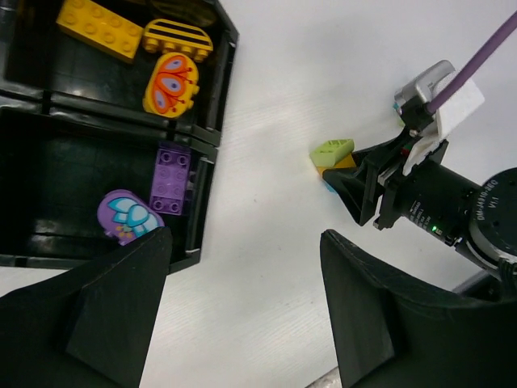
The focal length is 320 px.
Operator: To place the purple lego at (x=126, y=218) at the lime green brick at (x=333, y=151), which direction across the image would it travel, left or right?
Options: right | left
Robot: right
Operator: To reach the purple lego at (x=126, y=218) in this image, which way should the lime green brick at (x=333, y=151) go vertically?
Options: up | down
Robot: down
